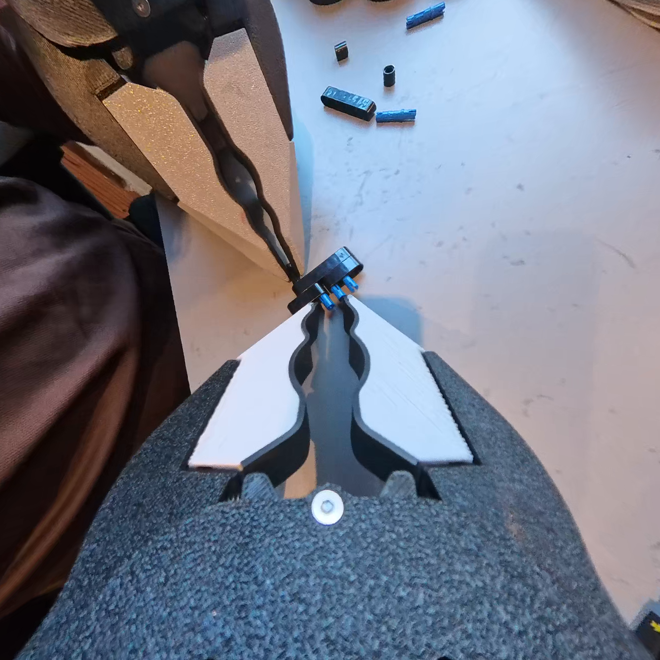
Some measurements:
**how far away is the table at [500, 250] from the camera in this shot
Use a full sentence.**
The distance between the lens and the table at [500, 250] is 14.1 centimetres.

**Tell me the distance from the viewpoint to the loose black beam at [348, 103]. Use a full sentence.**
In camera coordinates, the loose black beam at [348, 103] has a depth of 17.5 centimetres.

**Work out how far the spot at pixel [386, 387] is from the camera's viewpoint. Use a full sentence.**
The z-distance from the camera to the spot at pixel [386, 387] is 8.3 centimetres.

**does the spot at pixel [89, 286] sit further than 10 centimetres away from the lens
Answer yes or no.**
yes

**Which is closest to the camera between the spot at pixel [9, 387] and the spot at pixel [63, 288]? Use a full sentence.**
Looking at the spot at pixel [9, 387] and the spot at pixel [63, 288], what sits nearer the lens is the spot at pixel [9, 387].

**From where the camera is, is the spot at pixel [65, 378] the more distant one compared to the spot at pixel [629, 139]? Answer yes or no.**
yes

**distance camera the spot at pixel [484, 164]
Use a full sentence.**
The depth of the spot at pixel [484, 164] is 15.3 centimetres.

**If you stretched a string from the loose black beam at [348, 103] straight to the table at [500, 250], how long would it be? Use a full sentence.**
The estimated distance from the table at [500, 250] to the loose black beam at [348, 103] is 13.2 centimetres.

